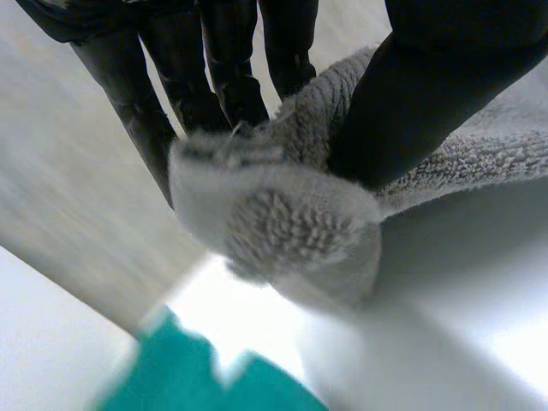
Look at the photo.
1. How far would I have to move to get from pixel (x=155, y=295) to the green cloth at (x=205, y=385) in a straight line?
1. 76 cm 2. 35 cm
2.
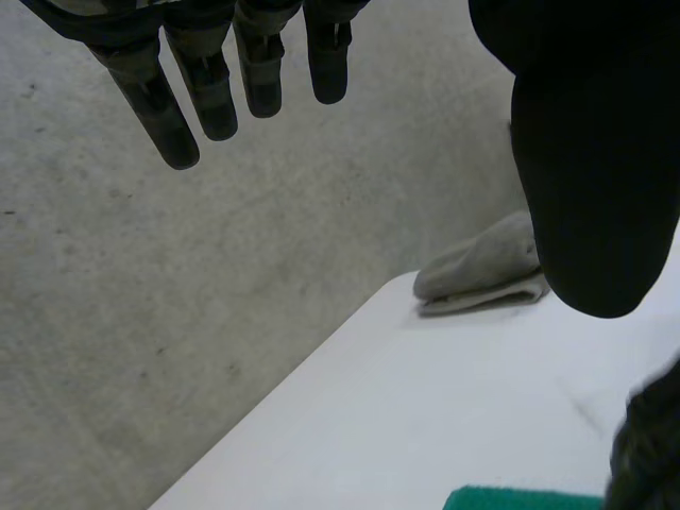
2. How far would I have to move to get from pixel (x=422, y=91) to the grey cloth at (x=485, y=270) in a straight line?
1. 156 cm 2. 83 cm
2.
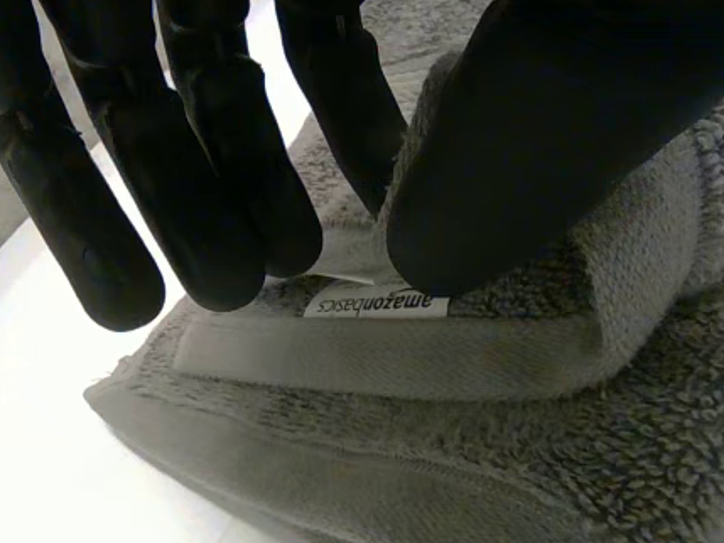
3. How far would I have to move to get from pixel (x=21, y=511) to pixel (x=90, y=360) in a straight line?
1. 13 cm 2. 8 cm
2.
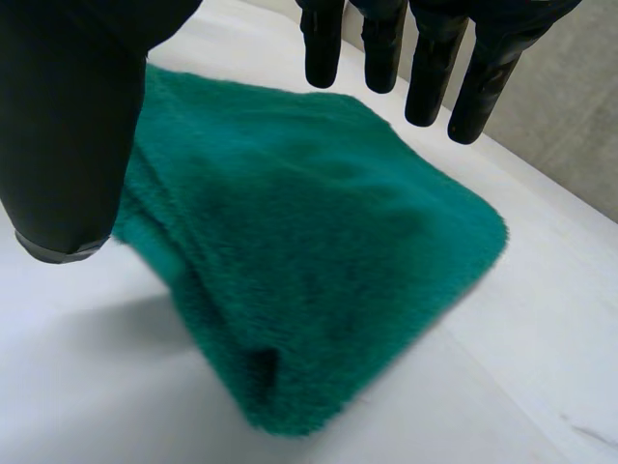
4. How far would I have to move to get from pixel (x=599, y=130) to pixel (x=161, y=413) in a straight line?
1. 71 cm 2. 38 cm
1.
